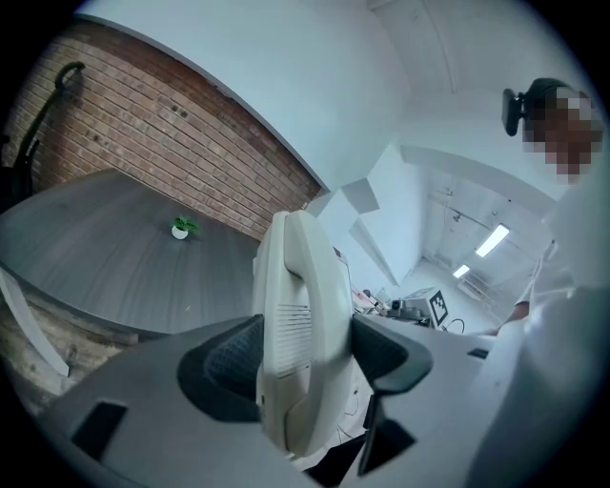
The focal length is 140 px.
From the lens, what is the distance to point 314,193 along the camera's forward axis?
116.7 centimetres

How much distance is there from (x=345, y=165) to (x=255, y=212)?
774 millimetres

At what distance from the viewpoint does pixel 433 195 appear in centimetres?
211.8

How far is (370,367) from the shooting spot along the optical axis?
0.062 m

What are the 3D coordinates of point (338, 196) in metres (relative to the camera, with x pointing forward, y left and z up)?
(1.066, -0.253, 0.373)

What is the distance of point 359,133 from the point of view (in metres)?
0.922

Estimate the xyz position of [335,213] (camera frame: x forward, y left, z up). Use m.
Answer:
(1.130, -0.233, 0.257)

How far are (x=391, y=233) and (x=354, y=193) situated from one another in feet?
4.226

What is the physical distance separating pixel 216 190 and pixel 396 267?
361.3cm

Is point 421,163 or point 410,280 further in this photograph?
point 410,280

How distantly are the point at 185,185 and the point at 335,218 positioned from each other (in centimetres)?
108.9

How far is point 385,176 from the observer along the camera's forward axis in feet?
3.303

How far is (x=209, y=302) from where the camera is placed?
1.164ft

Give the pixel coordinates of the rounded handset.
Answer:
[292, 314]

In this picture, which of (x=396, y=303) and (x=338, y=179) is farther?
(x=338, y=179)

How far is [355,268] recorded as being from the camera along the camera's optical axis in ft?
7.342

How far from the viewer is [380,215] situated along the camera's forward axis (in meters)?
1.576
